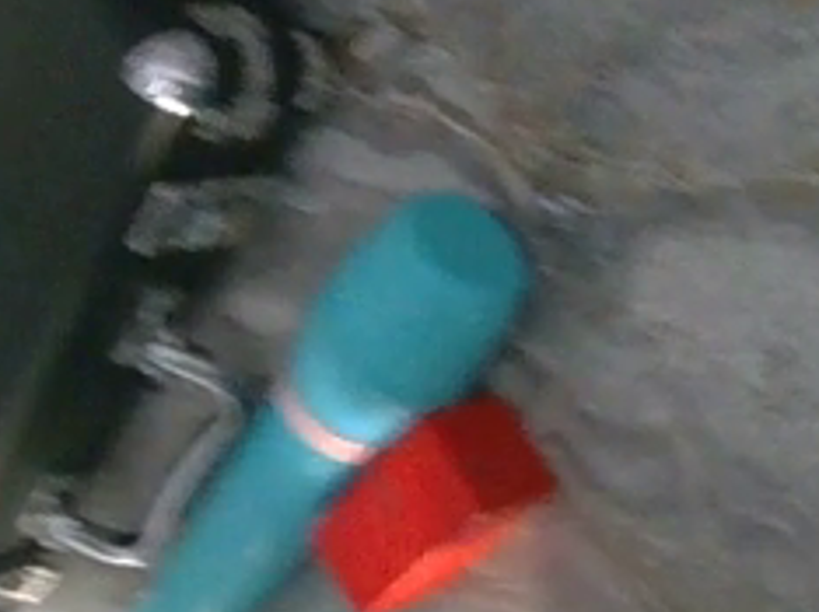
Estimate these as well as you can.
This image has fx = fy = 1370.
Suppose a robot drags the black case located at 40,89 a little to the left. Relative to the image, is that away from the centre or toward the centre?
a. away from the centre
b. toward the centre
a
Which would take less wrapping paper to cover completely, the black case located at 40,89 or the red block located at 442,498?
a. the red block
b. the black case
a
